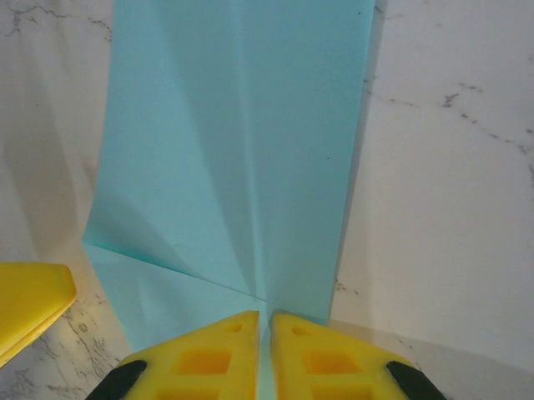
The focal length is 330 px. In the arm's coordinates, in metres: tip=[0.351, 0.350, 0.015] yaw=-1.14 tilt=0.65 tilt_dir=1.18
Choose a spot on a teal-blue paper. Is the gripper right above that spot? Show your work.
Teal-blue paper: at (234, 95)
Going straight down, the gripper lands at: (272, 326)
Offset right in the picture ≈ -0.012 m
Offset up in the picture ≈ 0.068 m
Picture right, in the arm's axes = (cos(yaw), sin(yaw)) = (cos(-1.14), sin(-1.14)) = (0.418, -0.909)
Picture up, in the arm's axes = (-sin(yaw), cos(yaw)) = (0.909, 0.418)
Move = offset right × picture right + offset up × picture up = -0.012 × (0.418, -0.909) + 0.068 × (0.909, 0.418) = (0.057, 0.039) m
New position = tip + move = (0.351, 0.350) + (0.057, 0.039) = (0.408, 0.389) m
Length of the move = √(0.057² + 0.039²) = 0.069 m
Lined up (within 0.02 m)? 0.069 ≥ 0.02, so no
